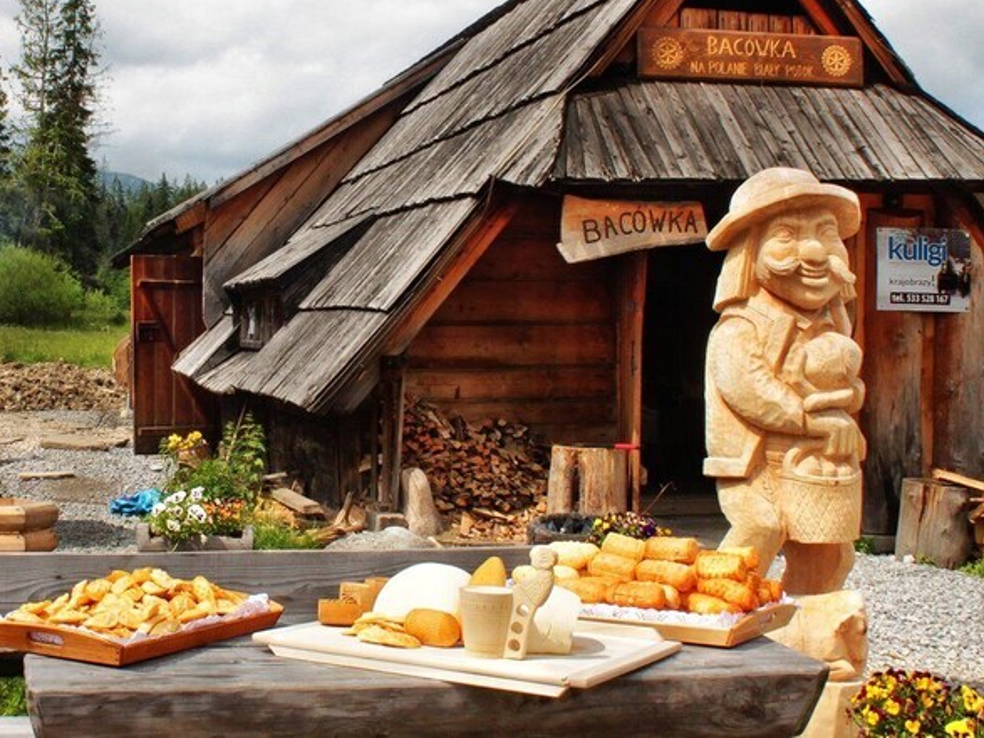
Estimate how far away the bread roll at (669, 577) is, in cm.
370.9
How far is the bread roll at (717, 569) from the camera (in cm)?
376.6
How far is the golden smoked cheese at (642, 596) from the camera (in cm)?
361.7
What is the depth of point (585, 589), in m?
3.758
